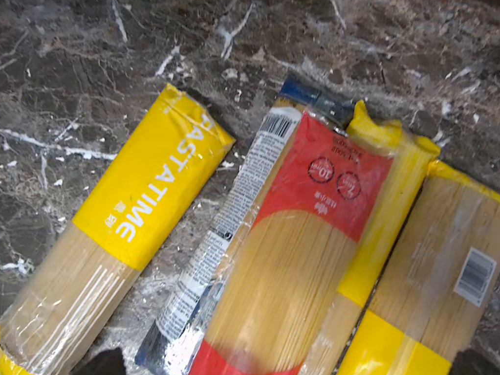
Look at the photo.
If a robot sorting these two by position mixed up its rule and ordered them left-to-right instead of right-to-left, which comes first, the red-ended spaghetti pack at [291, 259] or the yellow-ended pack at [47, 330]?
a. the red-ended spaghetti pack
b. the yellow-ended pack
b
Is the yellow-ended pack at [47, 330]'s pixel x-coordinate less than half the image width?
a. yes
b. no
a
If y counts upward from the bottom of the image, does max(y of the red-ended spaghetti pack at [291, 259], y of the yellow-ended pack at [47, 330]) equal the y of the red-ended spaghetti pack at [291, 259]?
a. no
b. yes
b
